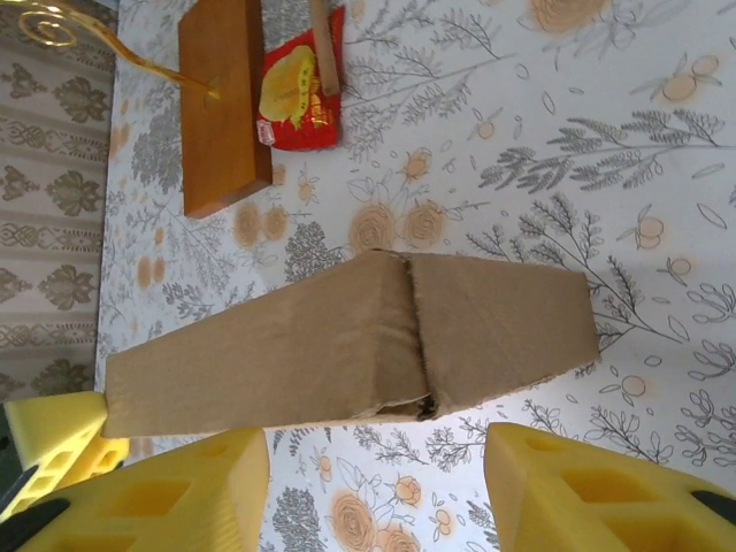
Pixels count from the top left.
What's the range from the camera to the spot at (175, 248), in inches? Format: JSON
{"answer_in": 19}
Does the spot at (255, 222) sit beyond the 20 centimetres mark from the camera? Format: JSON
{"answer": true}
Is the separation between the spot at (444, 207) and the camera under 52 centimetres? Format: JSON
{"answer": true}
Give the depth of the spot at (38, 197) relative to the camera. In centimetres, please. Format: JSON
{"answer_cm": 64}
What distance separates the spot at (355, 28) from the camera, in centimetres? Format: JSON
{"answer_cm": 32}
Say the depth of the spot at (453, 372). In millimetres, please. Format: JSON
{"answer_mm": 110}
